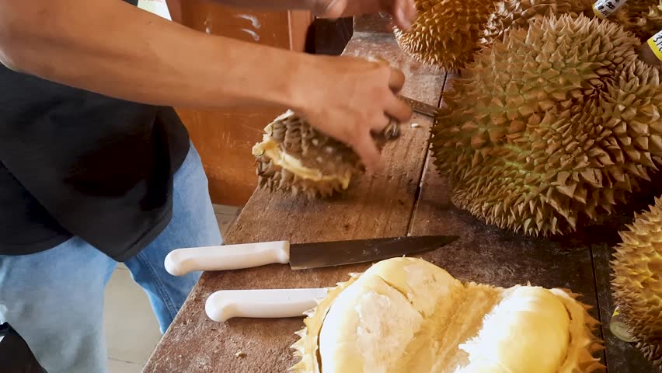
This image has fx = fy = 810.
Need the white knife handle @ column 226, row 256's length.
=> 123 mm
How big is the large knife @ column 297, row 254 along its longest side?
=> 290 mm
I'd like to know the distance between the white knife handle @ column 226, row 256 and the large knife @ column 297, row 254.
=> 71 mm
